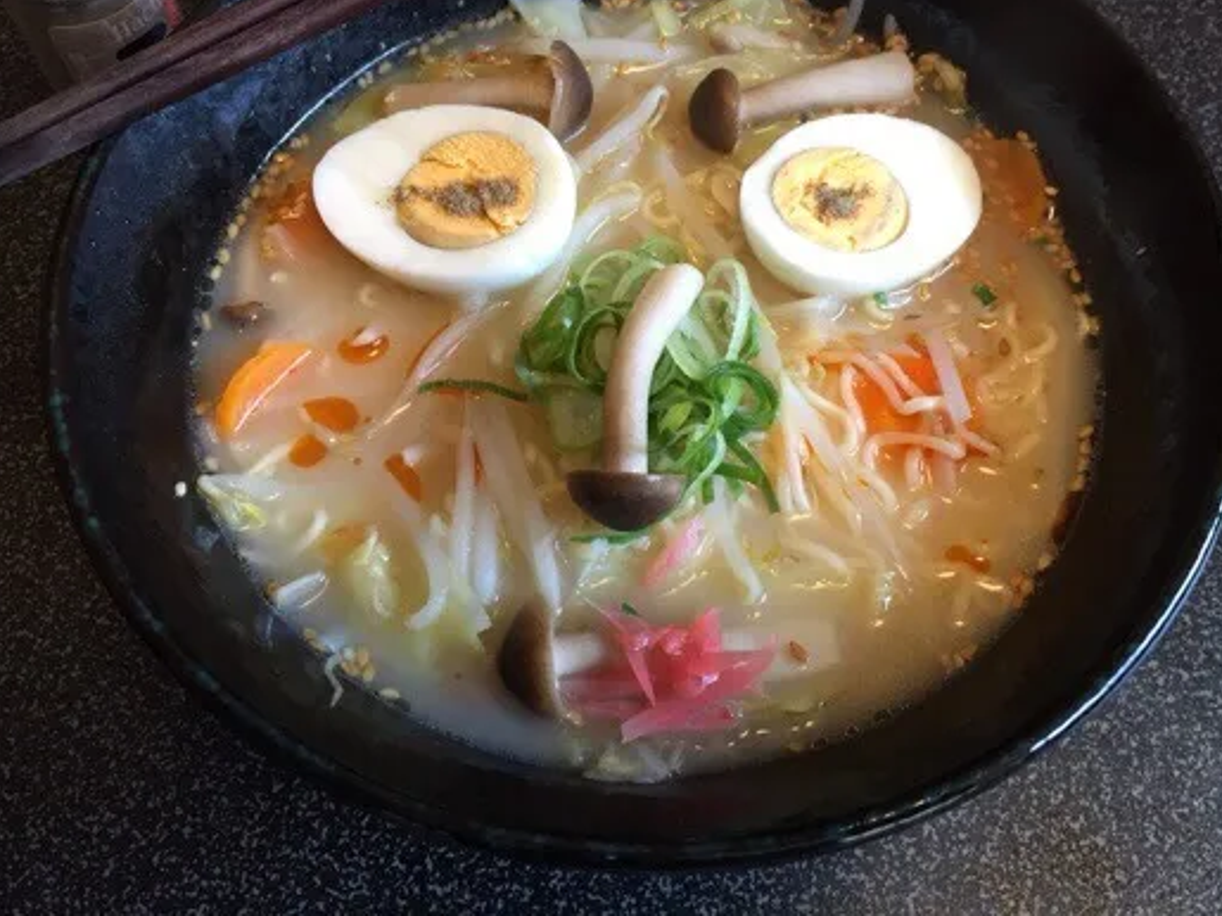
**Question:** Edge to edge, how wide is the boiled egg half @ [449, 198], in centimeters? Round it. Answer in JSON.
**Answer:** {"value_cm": 4}

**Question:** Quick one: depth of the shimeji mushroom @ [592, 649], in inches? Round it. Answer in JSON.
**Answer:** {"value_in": 15}

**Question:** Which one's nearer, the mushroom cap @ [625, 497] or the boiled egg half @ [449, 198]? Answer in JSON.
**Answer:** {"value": "mushroom cap"}

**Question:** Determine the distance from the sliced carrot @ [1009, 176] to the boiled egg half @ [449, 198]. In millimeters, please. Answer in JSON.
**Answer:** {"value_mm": 117}

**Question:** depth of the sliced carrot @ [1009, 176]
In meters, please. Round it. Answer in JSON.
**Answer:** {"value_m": 0.43}

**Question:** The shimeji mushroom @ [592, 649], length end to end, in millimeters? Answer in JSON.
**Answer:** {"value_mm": 60}

